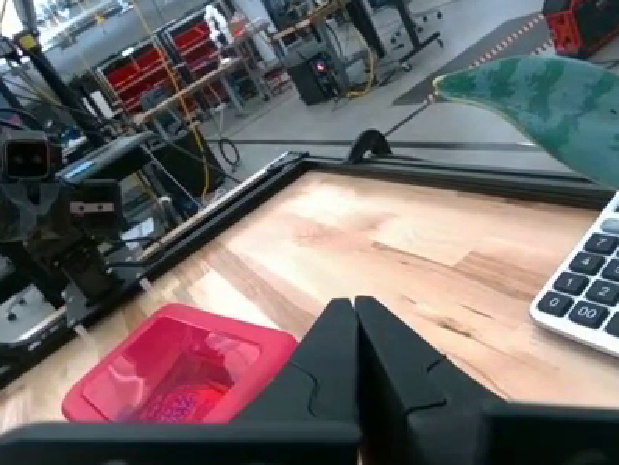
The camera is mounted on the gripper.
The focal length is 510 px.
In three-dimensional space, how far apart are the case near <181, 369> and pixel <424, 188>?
Roughly 12.7 inches.

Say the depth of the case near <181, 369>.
Roughly 17.3 inches.

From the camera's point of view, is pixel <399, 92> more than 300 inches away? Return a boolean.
False

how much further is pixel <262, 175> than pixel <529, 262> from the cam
Roughly 19.8 inches.

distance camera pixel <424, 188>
Roughly 22.4 inches.

